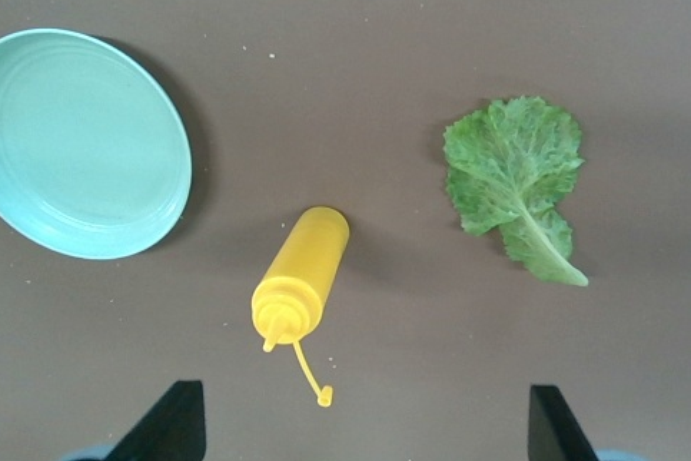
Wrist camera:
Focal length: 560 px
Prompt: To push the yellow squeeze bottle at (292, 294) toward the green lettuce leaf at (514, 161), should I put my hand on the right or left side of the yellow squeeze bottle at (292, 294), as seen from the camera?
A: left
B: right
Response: A

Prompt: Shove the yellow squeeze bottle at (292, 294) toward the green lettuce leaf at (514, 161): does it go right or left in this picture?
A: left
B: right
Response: B

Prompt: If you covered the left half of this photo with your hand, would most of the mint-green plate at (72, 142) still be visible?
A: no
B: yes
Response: A

